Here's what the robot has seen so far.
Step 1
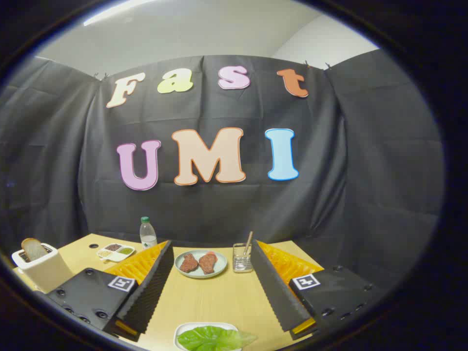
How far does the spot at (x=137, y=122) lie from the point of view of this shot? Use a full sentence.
Along the camera's viewing axis, the spot at (x=137, y=122) is 0.776 metres out.
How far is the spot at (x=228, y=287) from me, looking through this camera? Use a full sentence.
The camera sees the spot at (x=228, y=287) at a depth of 0.400 metres.
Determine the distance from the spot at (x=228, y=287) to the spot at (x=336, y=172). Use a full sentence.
The distance of the spot at (x=228, y=287) from the spot at (x=336, y=172) is about 0.891 metres.
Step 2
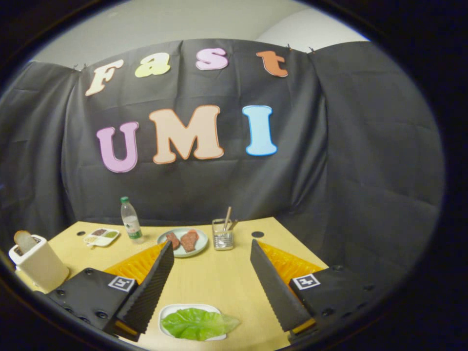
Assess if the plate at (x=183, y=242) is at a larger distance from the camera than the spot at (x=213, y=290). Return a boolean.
true
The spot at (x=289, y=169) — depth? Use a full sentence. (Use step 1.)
The distance from the camera to the spot at (x=289, y=169) comes out to 0.849 metres.
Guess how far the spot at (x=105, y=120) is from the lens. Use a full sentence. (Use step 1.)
The photo places the spot at (x=105, y=120) at a depth of 0.746 metres.
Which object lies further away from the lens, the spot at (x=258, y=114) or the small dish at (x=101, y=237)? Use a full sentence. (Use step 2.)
Of the spot at (x=258, y=114) and the small dish at (x=101, y=237), the one with the larger depth is the spot at (x=258, y=114).
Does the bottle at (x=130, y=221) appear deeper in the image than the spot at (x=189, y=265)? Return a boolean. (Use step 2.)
true
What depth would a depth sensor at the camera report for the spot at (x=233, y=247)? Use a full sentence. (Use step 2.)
The camera sees the spot at (x=233, y=247) at a depth of 0.555 metres.
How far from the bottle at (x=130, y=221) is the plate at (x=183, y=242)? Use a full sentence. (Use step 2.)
The 3D distance between the plate at (x=183, y=242) and the bottle at (x=130, y=221) comes to 0.230 metres.
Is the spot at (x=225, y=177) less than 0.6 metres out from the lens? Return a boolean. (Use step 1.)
false
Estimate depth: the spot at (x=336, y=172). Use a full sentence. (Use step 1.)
The distance between the lens and the spot at (x=336, y=172) is 0.839 metres.
